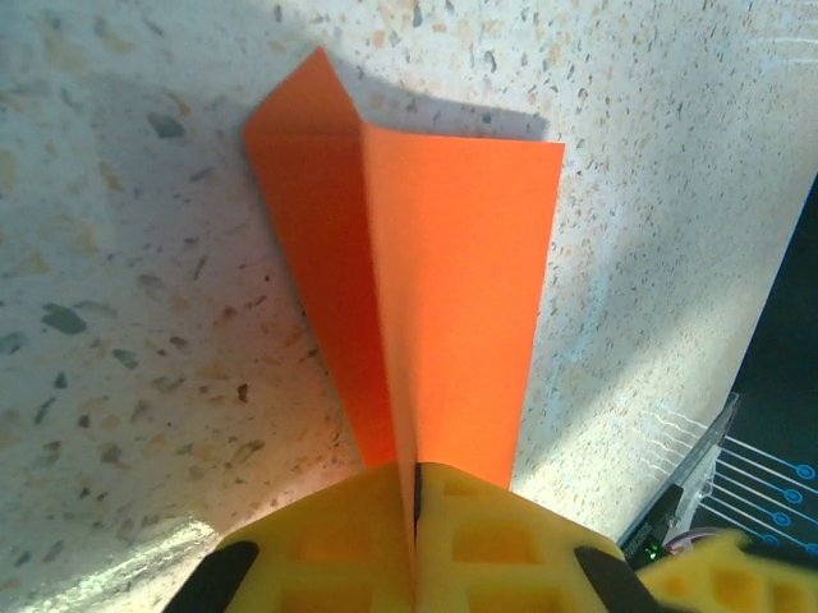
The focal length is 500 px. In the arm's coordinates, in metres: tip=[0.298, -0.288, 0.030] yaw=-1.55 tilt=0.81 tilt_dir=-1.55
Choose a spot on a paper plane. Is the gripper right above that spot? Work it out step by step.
Paper plane: pixel (447, 281)
Going straight down, the gripper lands at: (364, 450)
Offset right in the image ≈ 0.028 m
Offset up in the image ≈ 0.028 m
Image right, in the arm's axes = (cos(yaw), sin(yaw)) = (cos(-1.55), sin(-1.55)) = (0.021, -1.000)
Image up, in the arm's axes = (-sin(yaw), cos(yaw)) = (1.000, 0.021)
Move = offset right × image right + offset up × image up = 0.028 × (0.021, -1.000) + 0.028 × (1.000, 0.021) = (0.029, -0.027) m
New position = tip + move = (0.298, -0.288) + (0.029, -0.027) = (0.327, -0.315) m
Distance to move = √(0.029² + (-0.027)²) = 0.040 m
Lined up (within 0.02 m)? 0.040 ≥ 0.02, so no
